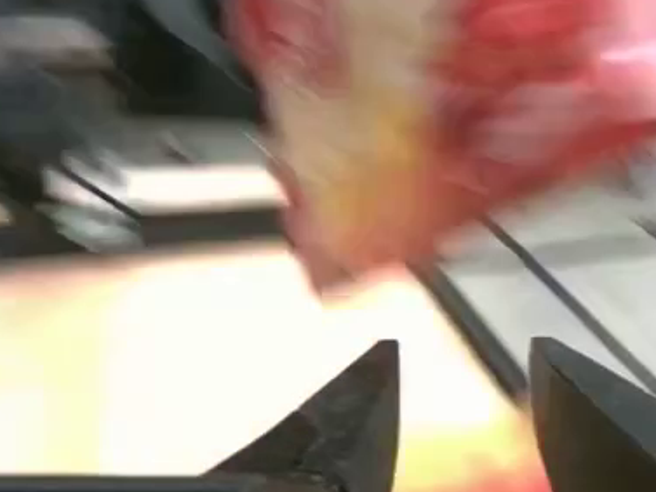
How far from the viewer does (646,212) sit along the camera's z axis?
2731 mm

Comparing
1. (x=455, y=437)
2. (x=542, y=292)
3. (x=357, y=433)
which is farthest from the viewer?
(x=542, y=292)

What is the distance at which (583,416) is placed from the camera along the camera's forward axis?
0.242ft

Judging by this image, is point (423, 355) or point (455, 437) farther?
point (423, 355)

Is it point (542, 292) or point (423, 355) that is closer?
point (423, 355)

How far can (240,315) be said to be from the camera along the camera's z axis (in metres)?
0.524

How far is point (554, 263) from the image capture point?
7.408 ft

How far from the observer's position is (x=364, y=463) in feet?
0.216

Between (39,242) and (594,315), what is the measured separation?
1894 mm

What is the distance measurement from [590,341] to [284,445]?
2.013 m

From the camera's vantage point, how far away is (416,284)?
1.915 feet

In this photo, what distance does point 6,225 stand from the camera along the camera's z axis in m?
0.581

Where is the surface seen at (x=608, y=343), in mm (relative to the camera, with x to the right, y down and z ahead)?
(975, 339, 1827)

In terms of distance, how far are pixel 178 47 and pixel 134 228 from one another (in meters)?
0.407

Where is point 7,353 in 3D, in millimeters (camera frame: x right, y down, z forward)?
(-245, 84, 468)

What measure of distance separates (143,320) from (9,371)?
0.102 m

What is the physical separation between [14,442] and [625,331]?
197.5cm

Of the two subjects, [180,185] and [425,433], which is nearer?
[425,433]

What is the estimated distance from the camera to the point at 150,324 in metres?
0.506

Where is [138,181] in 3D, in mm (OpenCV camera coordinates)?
(-221, -76, 709)

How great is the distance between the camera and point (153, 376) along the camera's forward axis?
17.89 inches

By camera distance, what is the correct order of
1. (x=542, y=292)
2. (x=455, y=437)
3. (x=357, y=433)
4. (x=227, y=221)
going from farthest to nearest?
(x=542, y=292) → (x=227, y=221) → (x=455, y=437) → (x=357, y=433)

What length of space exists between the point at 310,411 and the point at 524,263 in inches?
92.44
